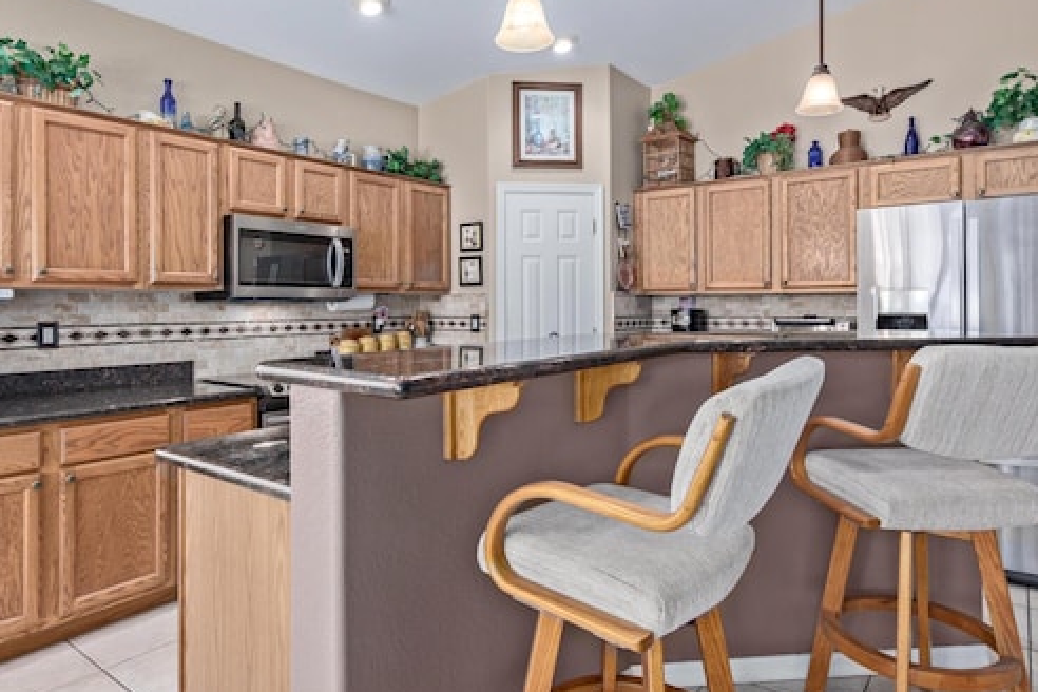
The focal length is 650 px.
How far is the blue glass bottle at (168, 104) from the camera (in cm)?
342.8
